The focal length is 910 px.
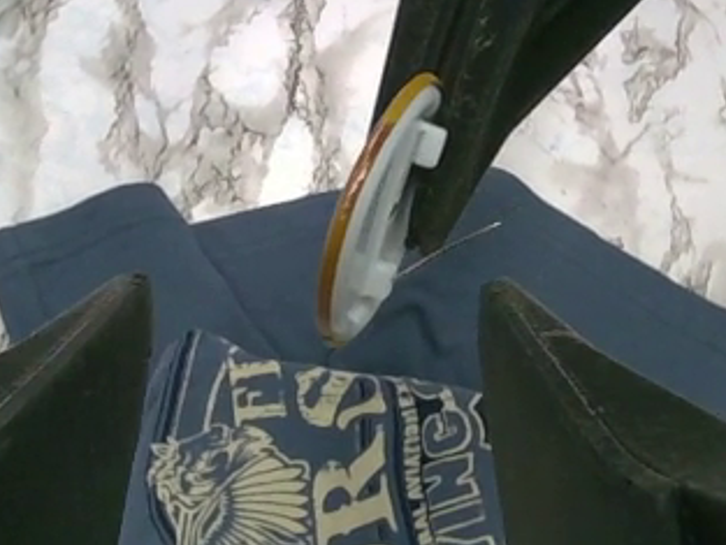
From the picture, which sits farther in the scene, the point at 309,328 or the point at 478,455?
the point at 309,328

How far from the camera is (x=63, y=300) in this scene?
434 mm

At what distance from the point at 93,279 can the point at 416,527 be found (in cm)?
19.3

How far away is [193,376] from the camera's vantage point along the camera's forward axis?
1.050 feet

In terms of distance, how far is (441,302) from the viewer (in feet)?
1.504

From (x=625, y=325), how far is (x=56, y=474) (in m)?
0.410

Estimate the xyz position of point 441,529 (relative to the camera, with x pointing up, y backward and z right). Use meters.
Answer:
(-0.100, -0.367, 0.031)

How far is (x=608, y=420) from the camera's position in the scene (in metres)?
0.090

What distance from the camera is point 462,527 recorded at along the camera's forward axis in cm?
37.2

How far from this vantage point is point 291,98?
0.500 meters

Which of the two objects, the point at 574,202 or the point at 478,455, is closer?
the point at 478,455

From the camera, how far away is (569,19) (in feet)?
0.521

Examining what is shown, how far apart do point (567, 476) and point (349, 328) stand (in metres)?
0.050

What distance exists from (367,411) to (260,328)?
11.0 centimetres

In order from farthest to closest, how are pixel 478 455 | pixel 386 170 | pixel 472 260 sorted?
pixel 472 260, pixel 478 455, pixel 386 170

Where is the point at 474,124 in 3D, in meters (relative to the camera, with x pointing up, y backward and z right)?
(0.023, -0.139, 0.017)

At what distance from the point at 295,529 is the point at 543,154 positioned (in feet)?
0.889

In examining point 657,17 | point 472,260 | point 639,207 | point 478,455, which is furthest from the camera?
point 657,17

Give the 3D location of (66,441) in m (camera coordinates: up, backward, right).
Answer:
(-0.019, -0.106, -0.034)

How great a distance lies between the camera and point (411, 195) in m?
0.147

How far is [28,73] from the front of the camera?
0.481 metres

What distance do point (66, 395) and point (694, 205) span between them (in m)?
0.471

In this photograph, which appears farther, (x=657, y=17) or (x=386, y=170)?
(x=657, y=17)
